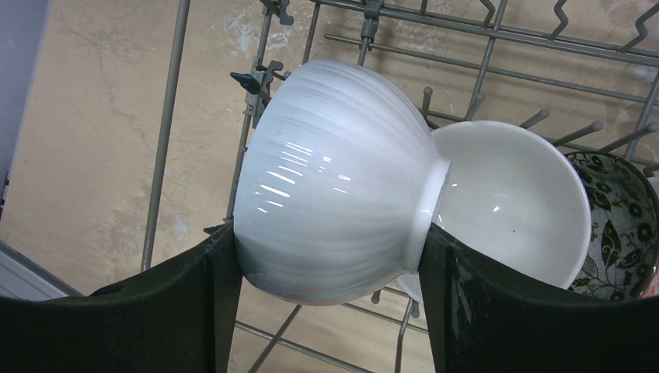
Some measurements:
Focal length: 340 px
Of the rack and the dark flower-patterned bowl at (614, 277), the camera is closer to the dark flower-patterned bowl.
Width-wise, the white bowl at (346, 167) comes in at 0.070m.
